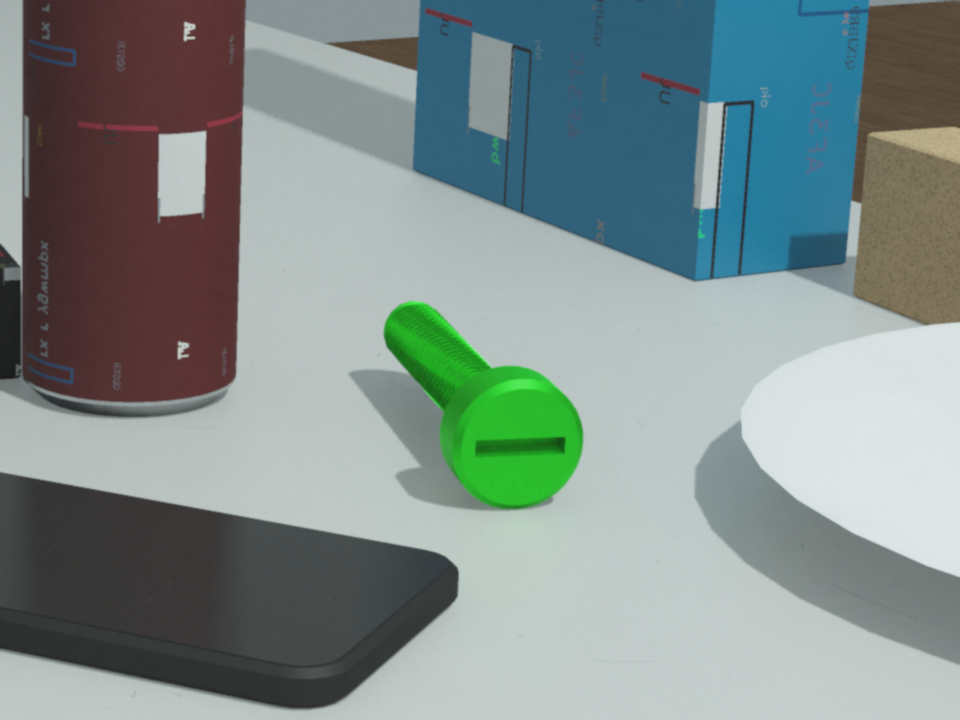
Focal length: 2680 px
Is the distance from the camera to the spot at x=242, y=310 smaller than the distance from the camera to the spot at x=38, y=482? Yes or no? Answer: no
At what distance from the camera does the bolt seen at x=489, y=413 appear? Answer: roughly 58.7 cm
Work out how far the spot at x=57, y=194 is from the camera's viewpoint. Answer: roughly 63.3 cm
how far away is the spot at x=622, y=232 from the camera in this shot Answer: roughly 83.2 cm
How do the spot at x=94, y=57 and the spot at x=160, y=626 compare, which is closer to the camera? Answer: the spot at x=160, y=626
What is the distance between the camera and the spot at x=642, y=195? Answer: roughly 82.1 cm
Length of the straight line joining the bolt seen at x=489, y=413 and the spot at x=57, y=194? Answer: roughly 12.3 cm
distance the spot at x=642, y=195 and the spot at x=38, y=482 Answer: roughly 29.6 cm
